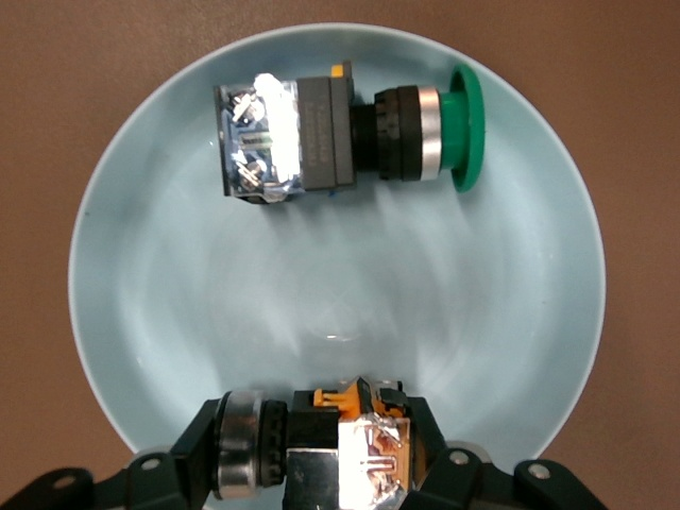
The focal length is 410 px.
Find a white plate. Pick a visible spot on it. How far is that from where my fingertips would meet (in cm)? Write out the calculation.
Where the fingertips would meet: pixel (317, 415), depth ≈ 16.4 cm
White plate: pixel (465, 296), depth ≈ 15.9 cm
Ahead = object depth - fingertip depth = 15.9 - 16.4 = -0.5 cm
Right of the fingertips ≈ 5.8 cm
Down from the fingertips ≈ -4.8 cm
Distance = sqrt(ahead^2 + right^2 + down^2) = sqrt((-0.5)^2 + 5.8^2 + (-4.8)^2) = 7.5 cm
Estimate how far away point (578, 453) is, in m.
0.17
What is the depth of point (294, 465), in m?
0.13
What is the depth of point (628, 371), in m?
0.17
